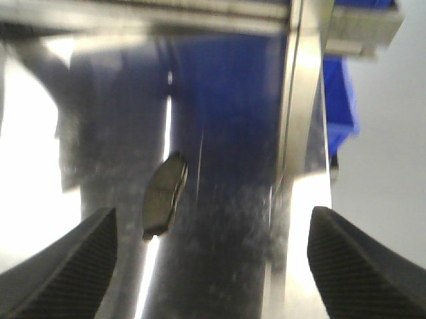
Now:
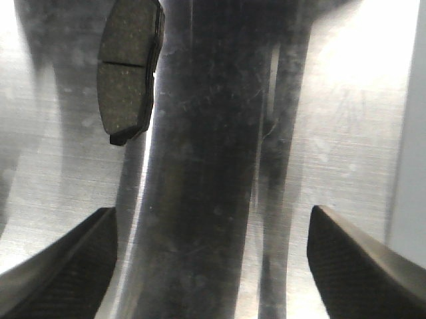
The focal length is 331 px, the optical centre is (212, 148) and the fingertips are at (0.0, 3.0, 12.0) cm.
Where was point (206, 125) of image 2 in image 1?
[208, 228]
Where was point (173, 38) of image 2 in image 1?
[190, 181]
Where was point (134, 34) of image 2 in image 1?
[170, 175]
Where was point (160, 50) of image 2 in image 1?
[183, 186]
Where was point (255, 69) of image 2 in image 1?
[240, 198]
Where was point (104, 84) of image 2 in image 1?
[148, 199]
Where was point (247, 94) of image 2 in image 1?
[235, 212]
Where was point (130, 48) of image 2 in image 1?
[167, 182]
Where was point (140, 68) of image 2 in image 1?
[171, 192]
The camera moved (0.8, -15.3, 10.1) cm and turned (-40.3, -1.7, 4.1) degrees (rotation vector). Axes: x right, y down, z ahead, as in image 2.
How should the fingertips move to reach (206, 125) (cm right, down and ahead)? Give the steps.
Same point in image 1: (208, 228)
Lens distortion: small
Without the rotation = (208, 228) rotated by (40.3, 1.7, -4.1) degrees = (215, -19)
Disparity in y = -19 - 125 = -144 px
Pixels from centre = -19 - 148 = -167 px
Depth = (focal length · move down - pixels from centre · move ahead) / disparity = (331 · (-15.3) - (-167) · 10.1) / (-144) = (-5064.3 - (-1686.7)) / (-144) = -3377.6 / (-144) = 23.5 cm
Right of the camera = (x - centre x) · depth / focal length = (206 - 212) · 23.5 / 331 = -0.4 cm
Down from the camera = (y - centre y) · depth / focal length = (125 - 148) · 23.5 / 331 = -1.6 cm
From the fingertips = (right, down, depth) - fingertips = (-0.4, -1.6, 23.5) - (0.0, 3.0, 12.0) = (-0.4, -4.6, 11.5) cm
Would closing now pinch that exact spot? no
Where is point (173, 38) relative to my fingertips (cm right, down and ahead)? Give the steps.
Same point in image 1: (190, 181)
Lens distortion: small
Without the rotation = (190, 181) rotated by (40.3, 1.7, -4.1) degrees = (190, -78)
Disparity in y = -78 - 38 = -116 px
Pixels from centre = -78 - 148 = -226 px
Depth = (focal length · move down - pixels from centre · move ahead) / disparity = (331 · (-15.3) - (-226) · 10.1) / (-116) = (-5064.3 - (-2282.6)) / (-116) = -2781.7 / (-116) = 24.0 cm
Right of the camera = (x - centre x) · depth / focal length = (173 - 212) · 24.0 / 331 = -2.8 cm
Down from the camera = (y - centre y) · depth / focal length = (38 - 148) · 24.0 / 331 = -8.0 cm
From the fingertips = (right, down, depth) - fingertips = (-2.8, -8.0, 24.0) - (0.0, 3.0, 12.0) = (-2.8, -11.0, 12.0) cm
Would closing now pinch that exact spot? no
